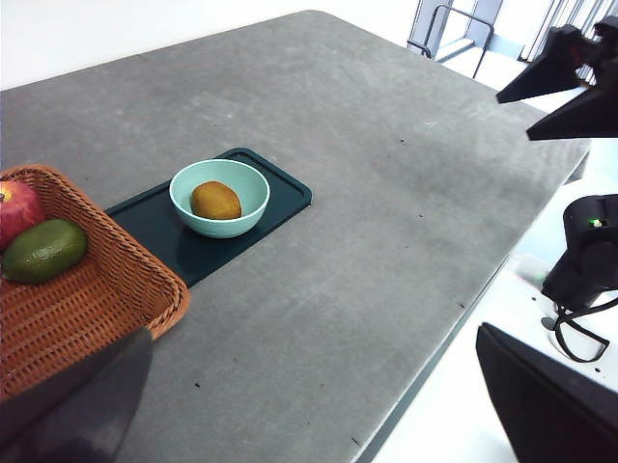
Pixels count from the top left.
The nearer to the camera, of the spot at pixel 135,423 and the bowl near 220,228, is the spot at pixel 135,423.
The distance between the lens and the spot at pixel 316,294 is 521 millimetres.
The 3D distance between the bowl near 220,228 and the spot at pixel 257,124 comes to 302 millimetres.
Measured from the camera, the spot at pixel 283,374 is 444 millimetres away.
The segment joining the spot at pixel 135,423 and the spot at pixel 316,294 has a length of 227 millimetres.
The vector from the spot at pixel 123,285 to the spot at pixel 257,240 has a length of 171 millimetres.
